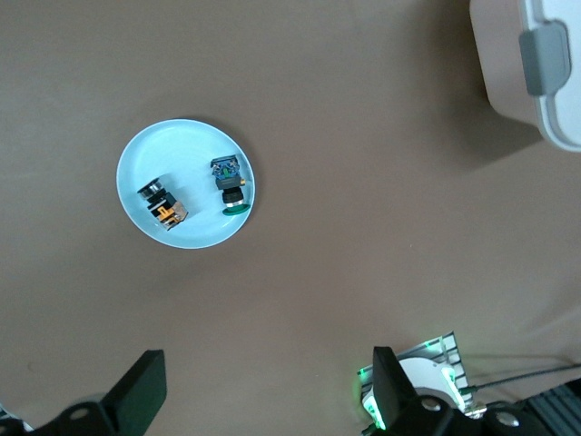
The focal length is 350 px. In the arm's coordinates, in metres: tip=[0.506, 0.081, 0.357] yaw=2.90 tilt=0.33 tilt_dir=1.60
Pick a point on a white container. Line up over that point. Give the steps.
White container: at (527, 38)
Spot straight below the gripper: (261, 165)
Gap right in the picture ≈ 0.258 m
Gap up in the picture ≈ 0.148 m
Picture right, in the arm's axes = (cos(yaw), sin(yaw)) = (cos(2.90), sin(2.90)) = (-0.971, 0.239)
Picture up, in the arm's axes = (-sin(yaw), cos(yaw)) = (-0.239, -0.971)
Move = gap right × picture right + gap up × picture up = 0.258 × (-0.971, 0.239) + 0.148 × (-0.239, -0.971) = (-0.286, -0.082) m
Goal = tip + move = (0.506, 0.081) + (-0.286, -0.082) = (0.220, -0.001) m
Length of the move = √((-0.286)² + (-0.082)²) = 0.298 m
Already lined up (within 0.02 m)? 0.298 ≥ 0.02, so no
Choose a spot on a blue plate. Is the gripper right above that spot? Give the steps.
Blue plate: at (172, 150)
Spot straight below the gripper: (261, 165)
Gap right in the picture ≈ -0.120 m
Gap up in the picture ≈ 0.027 m
Picture right, in the arm's axes = (cos(yaw), sin(yaw)) = (cos(2.90), sin(2.90)) = (-0.971, 0.239)
Picture up, in the arm's axes = (-sin(yaw), cos(yaw)) = (-0.239, -0.971)
Move = gap right × picture right + gap up × picture up = -0.120 × (-0.971, 0.239) + 0.027 × (-0.239, -0.971) = (0.110, -0.055) m
Goal = tip + move = (0.506, 0.081) + (0.110, -0.055) = (0.616, 0.026) m
Length of the move = √(0.110² + (-0.055)²) = 0.123 m
Lined up (within 0.02 m)? 0.123 ≥ 0.02, so no
